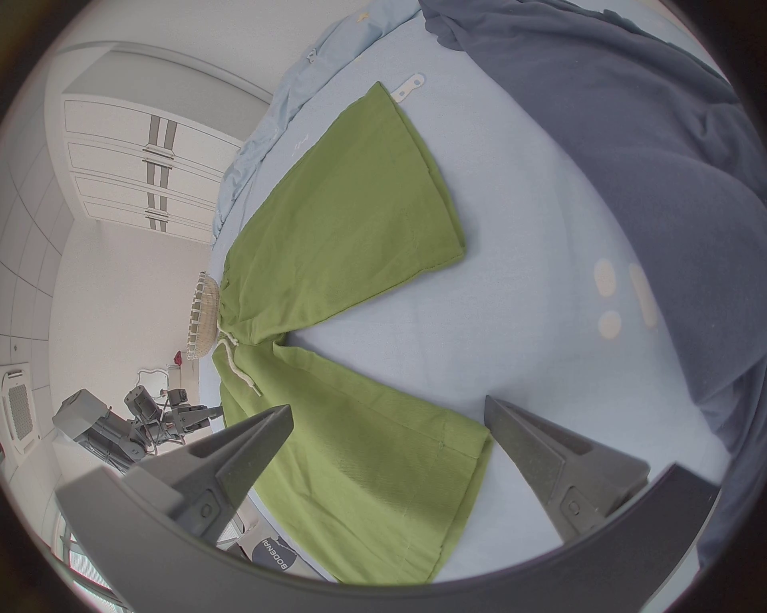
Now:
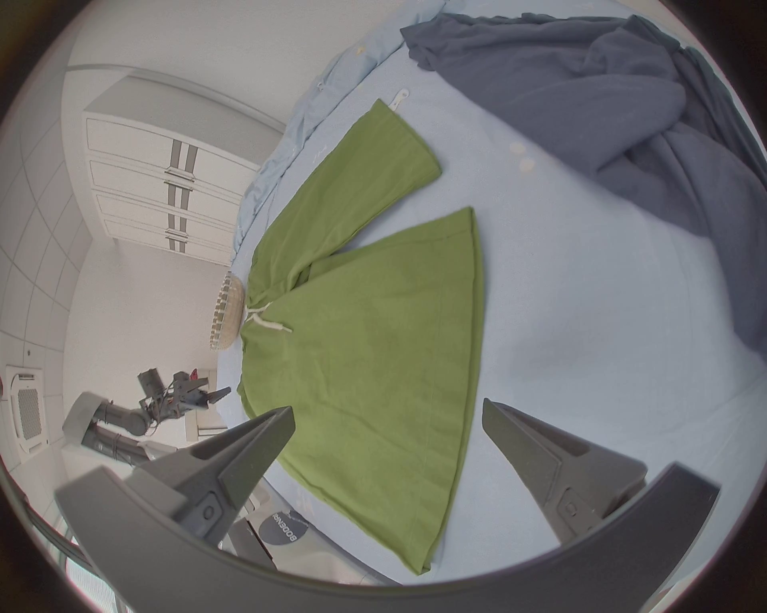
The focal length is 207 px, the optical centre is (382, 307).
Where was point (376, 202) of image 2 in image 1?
[364, 268]
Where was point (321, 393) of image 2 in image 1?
[301, 471]
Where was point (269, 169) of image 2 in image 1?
[249, 151]
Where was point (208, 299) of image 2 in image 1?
[188, 284]
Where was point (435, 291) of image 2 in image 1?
[436, 452]
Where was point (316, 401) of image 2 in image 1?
[296, 475]
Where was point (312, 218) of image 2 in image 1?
[283, 244]
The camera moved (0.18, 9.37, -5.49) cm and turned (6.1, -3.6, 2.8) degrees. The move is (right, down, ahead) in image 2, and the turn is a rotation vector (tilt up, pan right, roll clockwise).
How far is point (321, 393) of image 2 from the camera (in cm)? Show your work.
In image 1: (301, 471)
Lens distortion: too large to triangulate
Estimated depth: about 20.7 cm
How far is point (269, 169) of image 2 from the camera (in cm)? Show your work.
In image 1: (249, 151)
Lens distortion: too large to triangulate
Estimated depth: about 64.8 cm
